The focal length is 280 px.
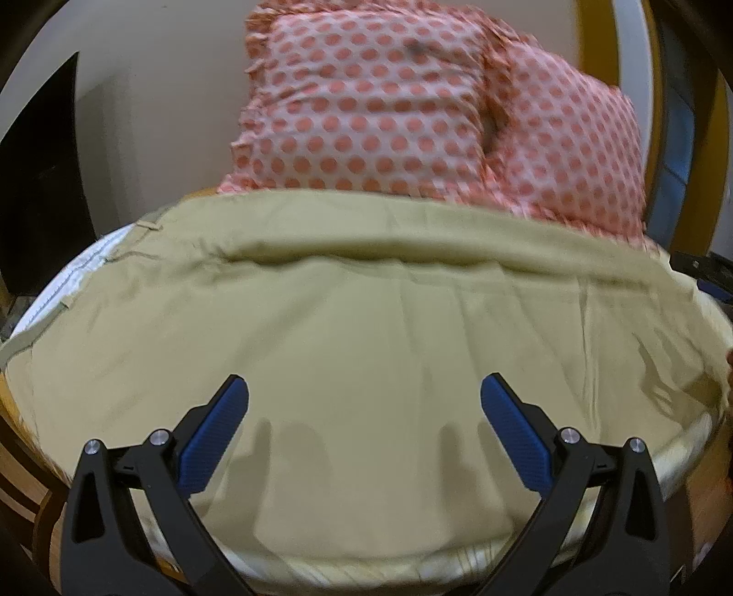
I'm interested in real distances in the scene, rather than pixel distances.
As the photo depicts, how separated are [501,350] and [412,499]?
113 mm

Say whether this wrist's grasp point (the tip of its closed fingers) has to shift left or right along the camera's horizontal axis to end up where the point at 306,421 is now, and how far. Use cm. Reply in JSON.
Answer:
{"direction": "left", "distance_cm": 2.9}

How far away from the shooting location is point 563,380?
14.7cm

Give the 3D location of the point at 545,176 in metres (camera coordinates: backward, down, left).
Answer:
(-0.397, -0.225, -0.326)

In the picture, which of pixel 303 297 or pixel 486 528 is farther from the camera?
pixel 303 297

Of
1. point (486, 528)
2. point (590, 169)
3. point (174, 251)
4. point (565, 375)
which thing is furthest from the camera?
point (590, 169)

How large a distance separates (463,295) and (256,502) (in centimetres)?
19.4

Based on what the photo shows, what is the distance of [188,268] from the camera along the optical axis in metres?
0.22

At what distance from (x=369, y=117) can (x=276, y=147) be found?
0.16 meters

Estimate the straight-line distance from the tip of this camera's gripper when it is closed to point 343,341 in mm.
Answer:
48

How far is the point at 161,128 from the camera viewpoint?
46.3 centimetres

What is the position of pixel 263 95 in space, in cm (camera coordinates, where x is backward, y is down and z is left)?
(-38.7, -37.6, 18.6)

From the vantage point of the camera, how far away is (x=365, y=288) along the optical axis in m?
0.22

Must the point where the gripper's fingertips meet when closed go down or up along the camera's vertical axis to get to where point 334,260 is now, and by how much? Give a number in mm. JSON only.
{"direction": "up", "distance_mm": 70}

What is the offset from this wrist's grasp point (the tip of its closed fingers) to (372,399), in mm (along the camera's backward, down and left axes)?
(-12, 17, -4)

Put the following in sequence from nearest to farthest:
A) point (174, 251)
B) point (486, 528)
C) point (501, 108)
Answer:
1. point (486, 528)
2. point (174, 251)
3. point (501, 108)

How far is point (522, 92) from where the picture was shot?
369 mm

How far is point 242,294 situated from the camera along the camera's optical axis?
0.21 metres

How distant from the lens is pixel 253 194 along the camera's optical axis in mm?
397

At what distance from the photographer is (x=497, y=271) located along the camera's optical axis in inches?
9.47

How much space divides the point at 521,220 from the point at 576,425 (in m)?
0.31

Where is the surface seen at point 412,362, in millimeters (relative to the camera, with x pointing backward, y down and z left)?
(-162, 36, -28)

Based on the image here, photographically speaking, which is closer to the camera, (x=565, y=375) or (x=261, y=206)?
(x=565, y=375)

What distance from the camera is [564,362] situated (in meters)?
0.16

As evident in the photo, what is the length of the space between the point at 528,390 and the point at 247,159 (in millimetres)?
560

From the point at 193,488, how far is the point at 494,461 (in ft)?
0.41
